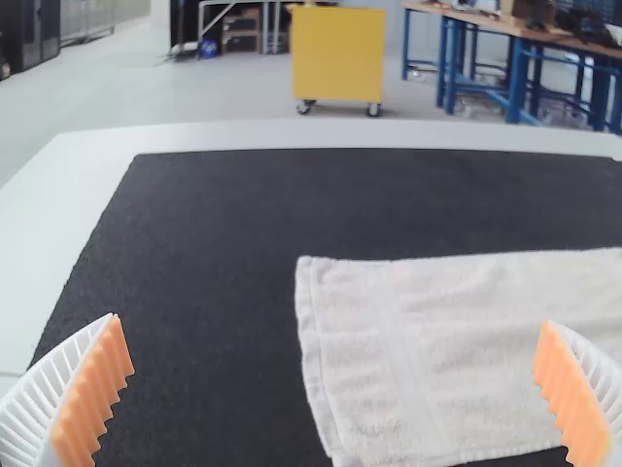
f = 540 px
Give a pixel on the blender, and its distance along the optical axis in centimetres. I'd need a view that shows the blender, and this one doesn't.
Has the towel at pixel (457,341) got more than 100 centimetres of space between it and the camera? No.
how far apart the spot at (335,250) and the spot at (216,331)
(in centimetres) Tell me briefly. 18 centimetres
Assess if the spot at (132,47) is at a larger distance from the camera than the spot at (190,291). Yes.
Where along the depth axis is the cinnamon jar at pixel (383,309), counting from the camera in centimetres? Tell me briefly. No cinnamon jar in view, so I can't say.
